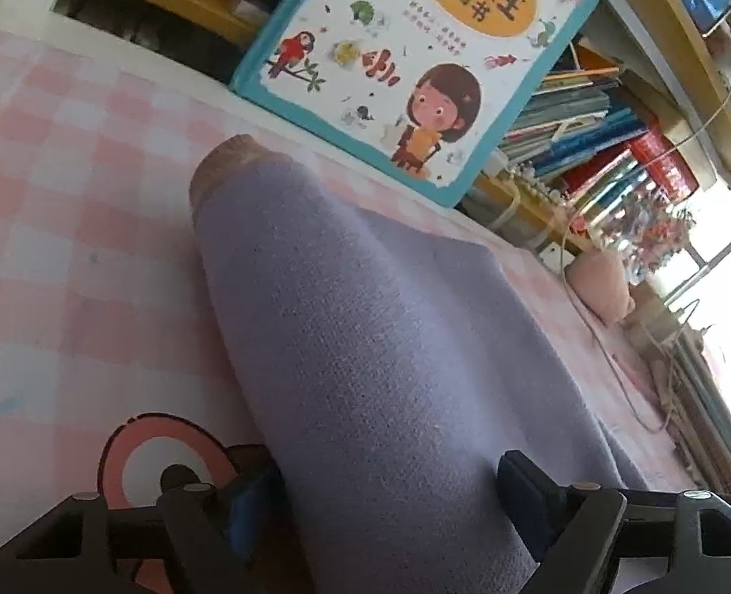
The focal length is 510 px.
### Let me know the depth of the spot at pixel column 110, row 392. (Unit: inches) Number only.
5.5

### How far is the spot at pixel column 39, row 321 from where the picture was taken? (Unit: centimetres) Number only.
13.9

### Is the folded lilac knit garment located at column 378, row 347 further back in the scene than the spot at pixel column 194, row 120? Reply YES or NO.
NO

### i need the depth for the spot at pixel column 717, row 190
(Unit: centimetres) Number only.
71.9

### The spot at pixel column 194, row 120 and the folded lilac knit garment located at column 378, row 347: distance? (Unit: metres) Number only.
0.223

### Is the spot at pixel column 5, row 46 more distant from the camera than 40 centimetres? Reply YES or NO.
NO

